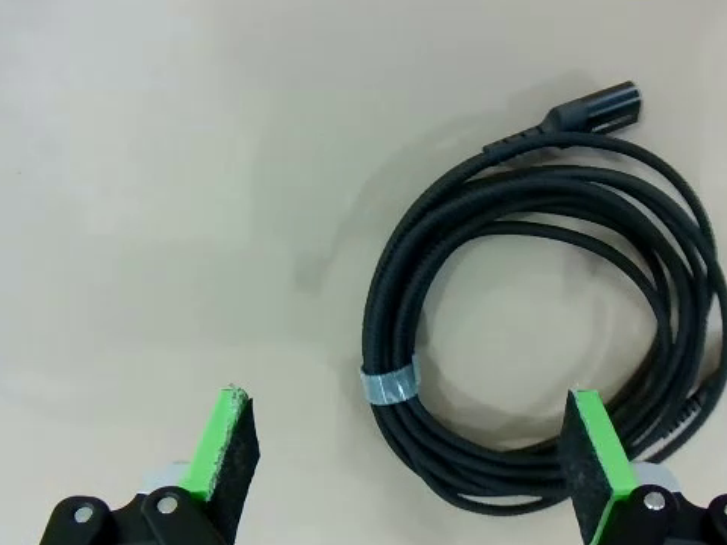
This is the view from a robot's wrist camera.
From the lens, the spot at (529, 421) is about 19.0 cm away.
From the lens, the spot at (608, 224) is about 17.3 cm away.
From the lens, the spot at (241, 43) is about 18.0 cm away.
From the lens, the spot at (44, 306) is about 20.1 cm away.
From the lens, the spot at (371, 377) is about 17.3 cm away.
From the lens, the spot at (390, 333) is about 17.6 cm away.
